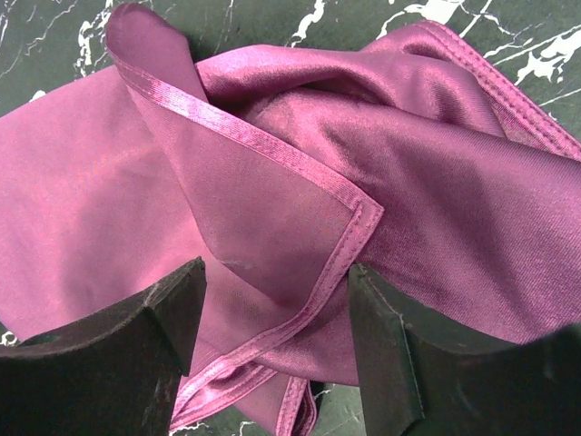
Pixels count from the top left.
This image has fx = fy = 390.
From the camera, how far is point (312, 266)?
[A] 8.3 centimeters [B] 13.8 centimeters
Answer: [B]
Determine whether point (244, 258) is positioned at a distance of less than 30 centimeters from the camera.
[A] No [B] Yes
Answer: [B]
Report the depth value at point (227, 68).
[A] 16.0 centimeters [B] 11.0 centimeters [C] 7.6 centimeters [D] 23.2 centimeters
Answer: [A]
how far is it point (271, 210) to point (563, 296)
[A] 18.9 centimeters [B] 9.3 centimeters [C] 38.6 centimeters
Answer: [B]
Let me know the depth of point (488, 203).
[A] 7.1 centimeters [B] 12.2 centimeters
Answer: [B]
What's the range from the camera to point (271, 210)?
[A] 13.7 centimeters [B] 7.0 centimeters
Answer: [A]
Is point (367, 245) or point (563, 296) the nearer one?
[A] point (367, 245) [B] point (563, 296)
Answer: [B]
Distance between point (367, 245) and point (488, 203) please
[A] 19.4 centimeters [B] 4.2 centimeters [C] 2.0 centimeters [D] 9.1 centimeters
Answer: [B]
